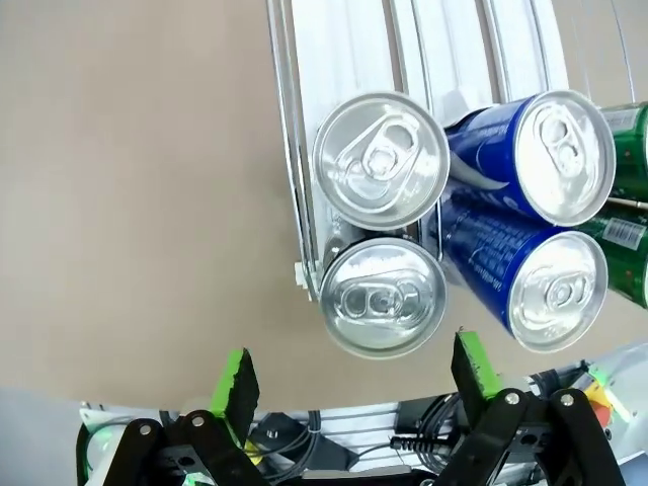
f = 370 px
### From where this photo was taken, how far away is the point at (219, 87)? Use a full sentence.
In this image, the depth of the point at (219, 87) is roughly 24.3 cm.

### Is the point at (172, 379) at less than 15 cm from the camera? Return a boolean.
false

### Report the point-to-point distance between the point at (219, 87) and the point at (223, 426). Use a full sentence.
The point at (219, 87) and the point at (223, 426) sit about 22.9 cm from each other.

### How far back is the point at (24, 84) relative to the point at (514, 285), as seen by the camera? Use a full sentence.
The depth of the point at (24, 84) minus the depth of the point at (514, 285) comes out to 11.6 cm.

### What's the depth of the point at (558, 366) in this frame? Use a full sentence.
Judging by eye, the point at (558, 366) is 28.6 cm from the camera.

